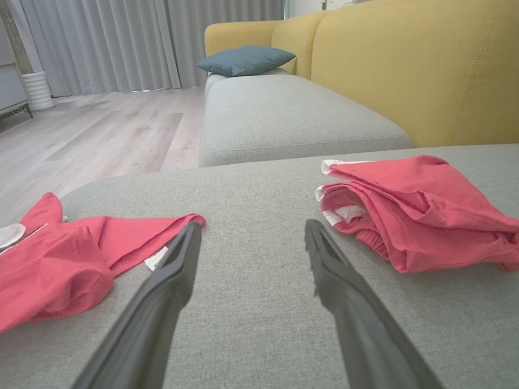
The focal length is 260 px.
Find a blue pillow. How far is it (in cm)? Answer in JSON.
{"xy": [250, 60], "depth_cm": 158.2}
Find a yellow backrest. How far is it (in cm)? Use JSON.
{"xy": [459, 65], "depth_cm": 57.5}
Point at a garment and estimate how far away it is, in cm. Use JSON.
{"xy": [408, 204], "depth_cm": 21.0}
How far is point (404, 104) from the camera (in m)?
0.756
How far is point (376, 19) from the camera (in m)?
0.881
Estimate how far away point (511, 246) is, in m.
0.194
